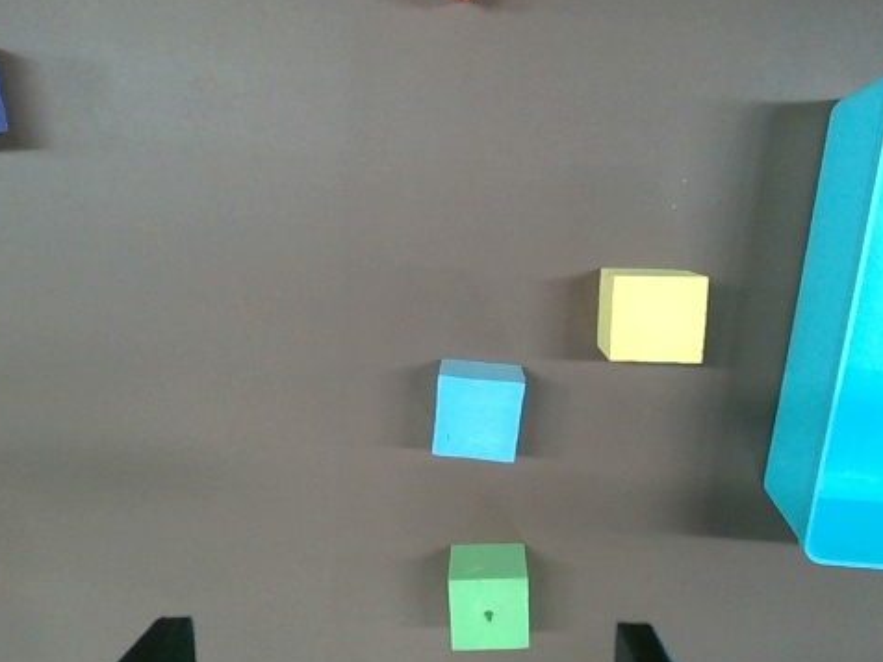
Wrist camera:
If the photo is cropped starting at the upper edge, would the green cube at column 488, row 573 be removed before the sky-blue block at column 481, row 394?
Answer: No.
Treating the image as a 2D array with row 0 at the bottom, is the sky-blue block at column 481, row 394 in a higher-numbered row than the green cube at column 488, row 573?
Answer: Yes.
